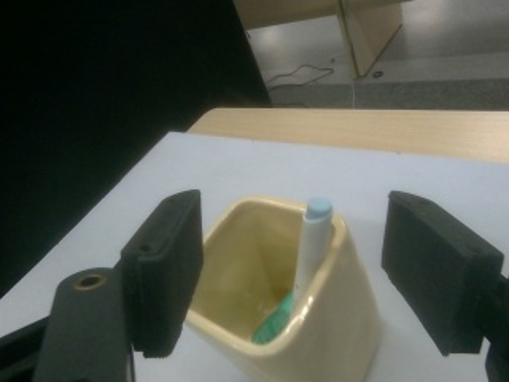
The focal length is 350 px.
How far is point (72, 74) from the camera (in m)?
1.054
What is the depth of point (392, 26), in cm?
189.8
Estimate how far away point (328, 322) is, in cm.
16.1
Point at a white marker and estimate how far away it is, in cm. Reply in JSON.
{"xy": [317, 218], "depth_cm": 14.5}
